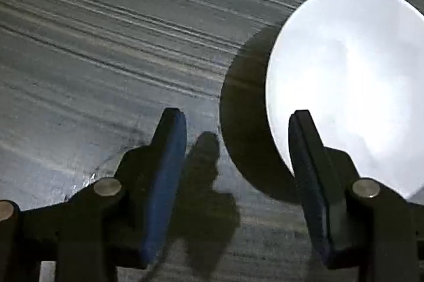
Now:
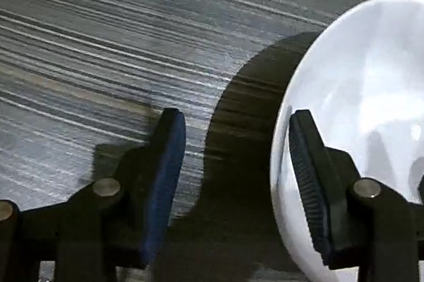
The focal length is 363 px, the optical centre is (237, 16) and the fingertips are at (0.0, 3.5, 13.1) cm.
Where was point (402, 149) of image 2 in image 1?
[366, 128]
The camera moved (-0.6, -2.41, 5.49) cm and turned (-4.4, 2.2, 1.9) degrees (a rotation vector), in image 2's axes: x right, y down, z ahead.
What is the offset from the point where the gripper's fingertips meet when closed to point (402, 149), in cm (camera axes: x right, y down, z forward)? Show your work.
Same point in image 1: (366, 128)
Lens distortion: too large to triangulate
Depth ≈ 14.4 cm
Right of the camera ≈ 7.5 cm
Down from the camera ≈ 6.1 cm
Offset = (right, down, depth) - fingertips = (7.5, 6.1, 14.4) - (0.0, 3.5, 13.1) = (7.5, 2.6, 1.3) cm
Between the fingers? no
